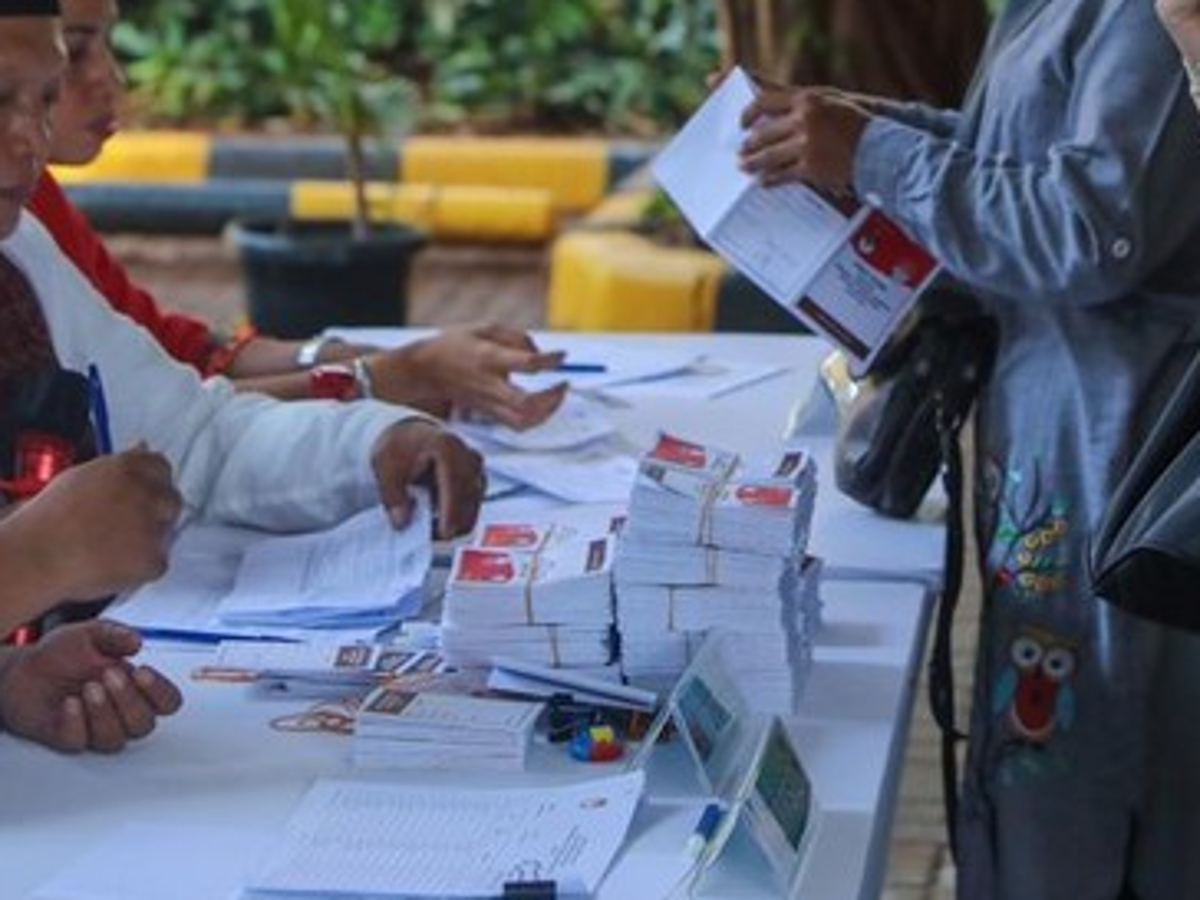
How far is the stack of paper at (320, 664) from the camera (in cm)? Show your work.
Edges: (198, 668), (443, 668)
Physical size ≈ 23.3 cm
Apparent size = 443 − 198 = 245 px
Focal length ≈ 3460 px
Depth = focal length × physical size ÷ apparent size = 3460 × 23.3 ÷ 245 = 329.1 cm
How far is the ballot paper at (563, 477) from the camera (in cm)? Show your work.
Edges: (486, 470), (636, 473)
Physical size ≈ 17.7 cm
Apparent size = √((636 − 486)² + (473 − 470)²) = 150 px
Depth = focal length × physical size ÷ apparent size = 3460 × 17.7 ÷ 150 = 408.3 cm
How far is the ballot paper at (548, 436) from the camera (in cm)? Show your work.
Edges: (463, 436), (618, 408)
Physical size ≈ 19.5 cm
Apparent size = √((618 − 463)² + (436 − 408)²) = 158 px
Depth = focal length × physical size ÷ apparent size = 3460 × 19.5 ÷ 158 = 427.0 cm
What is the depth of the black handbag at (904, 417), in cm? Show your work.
Edges: (959, 289), (868, 510)
Physical size ≈ 27.3 cm
Apparent size = √((959 − 868)² + (510 − 289)²) = 239 px
Depth = focal length × physical size ÷ apparent size = 3460 × 27.3 ÷ 239 = 395.2 cm
